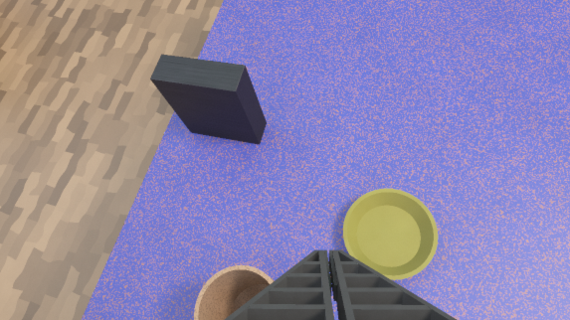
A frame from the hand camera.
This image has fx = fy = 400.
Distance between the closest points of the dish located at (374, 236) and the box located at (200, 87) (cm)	15.8 cm
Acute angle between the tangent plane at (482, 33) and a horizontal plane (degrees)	0 degrees
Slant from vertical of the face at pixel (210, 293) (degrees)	1 degree
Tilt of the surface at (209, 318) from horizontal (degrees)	90 degrees
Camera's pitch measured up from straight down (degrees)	26 degrees
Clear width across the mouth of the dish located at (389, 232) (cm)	10.0 cm
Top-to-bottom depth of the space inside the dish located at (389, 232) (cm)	1.6 cm
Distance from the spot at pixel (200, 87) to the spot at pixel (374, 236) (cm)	27.2 cm
